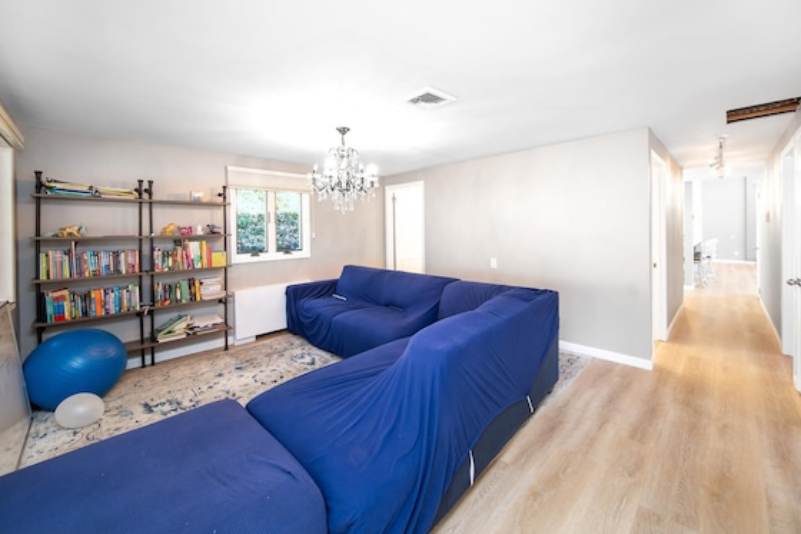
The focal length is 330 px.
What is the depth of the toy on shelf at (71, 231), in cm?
302.5
